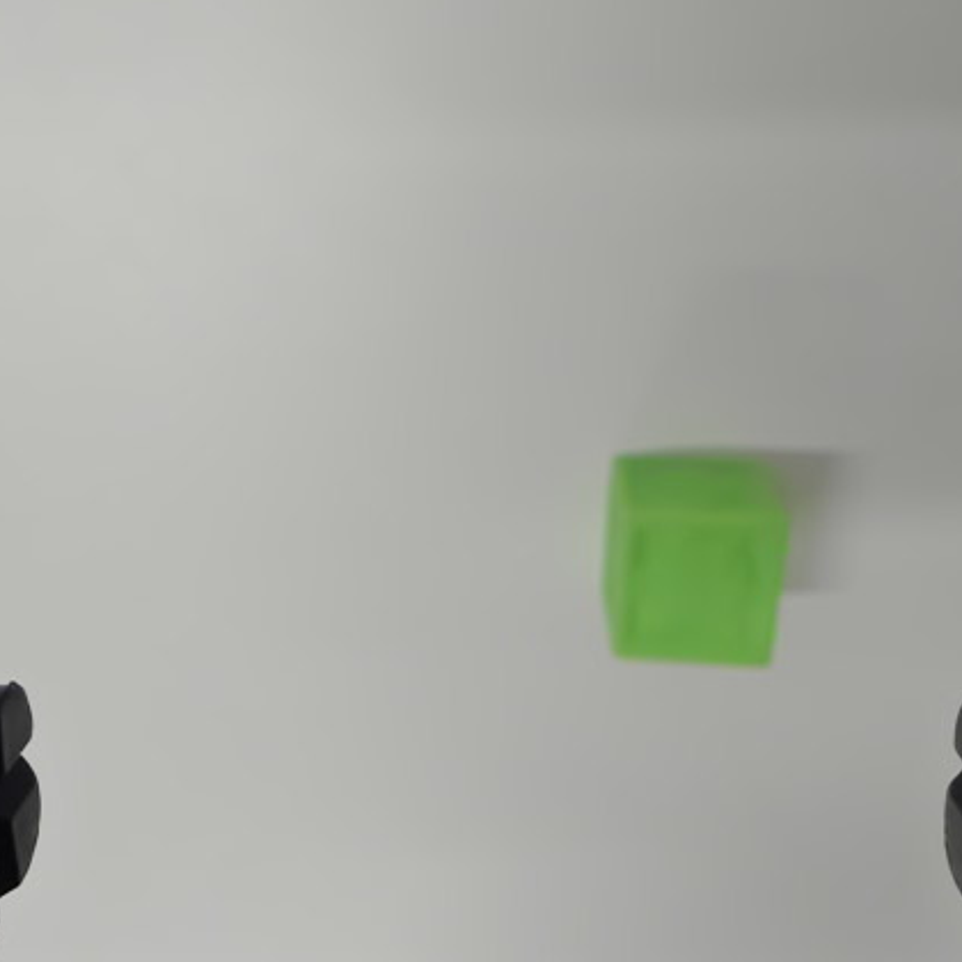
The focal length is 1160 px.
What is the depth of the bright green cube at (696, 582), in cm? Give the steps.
True span ≈ 7.5 cm
Edges: (696, 454), (696, 663)
Span in pixels = 663 − 454 = 209 px
Distance from the camera = focal length × true span / span in pixels = 1160 × 7.5 / 209 = 41.6 cm
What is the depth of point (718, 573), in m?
0.380
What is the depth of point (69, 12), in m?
0.377
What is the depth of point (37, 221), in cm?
39.7
